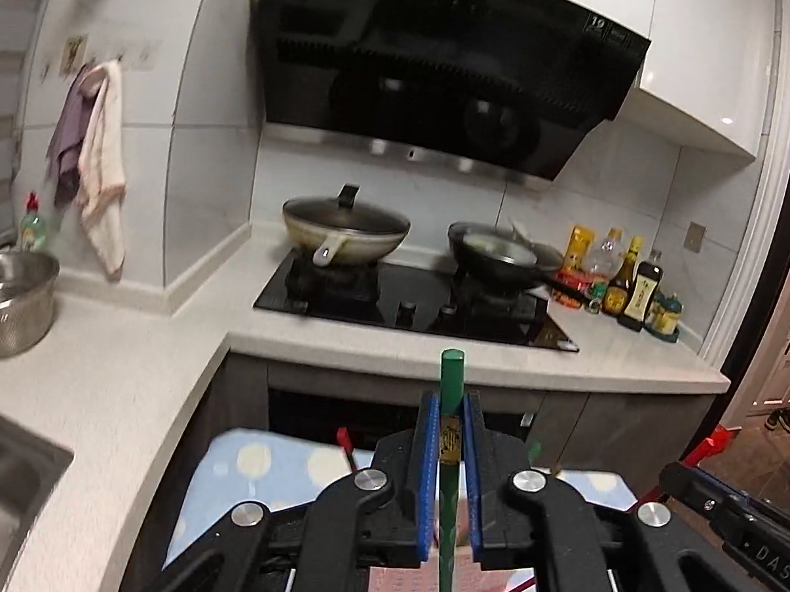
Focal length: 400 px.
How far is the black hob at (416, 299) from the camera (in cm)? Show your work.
Actual size: about 71.7 cm
Endpoints: (271, 278), (551, 319)
Size in pixels = sqrt((551 - 271)^2 + (319 - 278)^2) = 283 px
Depth = focal length * actual size / size in pixels = 400 * 71.7 / 283 = 101.3 cm
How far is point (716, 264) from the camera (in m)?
1.091
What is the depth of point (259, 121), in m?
1.000
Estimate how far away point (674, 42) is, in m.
0.765
